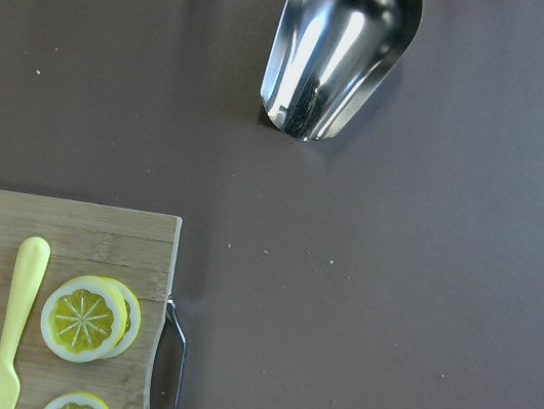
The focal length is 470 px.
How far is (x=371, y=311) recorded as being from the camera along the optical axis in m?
0.370

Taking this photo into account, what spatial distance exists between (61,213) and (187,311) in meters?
0.121

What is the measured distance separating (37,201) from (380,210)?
0.261 meters

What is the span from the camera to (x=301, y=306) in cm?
36.8

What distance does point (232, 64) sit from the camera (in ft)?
1.239

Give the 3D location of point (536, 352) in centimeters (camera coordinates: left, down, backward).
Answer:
(-20.4, 11.5, -37.1)

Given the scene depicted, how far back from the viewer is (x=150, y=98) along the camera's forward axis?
374mm

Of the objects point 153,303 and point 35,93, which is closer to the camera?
point 153,303

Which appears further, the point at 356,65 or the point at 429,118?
the point at 429,118

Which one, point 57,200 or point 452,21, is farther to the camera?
point 452,21

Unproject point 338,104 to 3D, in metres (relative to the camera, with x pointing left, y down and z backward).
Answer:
(-0.049, -0.075, -0.356)

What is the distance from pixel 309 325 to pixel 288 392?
0.053 metres

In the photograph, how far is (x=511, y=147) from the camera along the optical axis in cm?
37.9

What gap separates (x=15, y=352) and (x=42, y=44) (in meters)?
0.238

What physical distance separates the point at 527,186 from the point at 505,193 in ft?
0.059

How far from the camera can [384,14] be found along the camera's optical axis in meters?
0.355

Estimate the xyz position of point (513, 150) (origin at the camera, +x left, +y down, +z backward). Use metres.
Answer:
(-0.191, -0.043, -0.379)

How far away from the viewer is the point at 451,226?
1.229ft

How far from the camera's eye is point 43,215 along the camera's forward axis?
35.1 cm

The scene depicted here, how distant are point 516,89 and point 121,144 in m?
0.316

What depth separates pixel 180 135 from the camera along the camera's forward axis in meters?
0.373
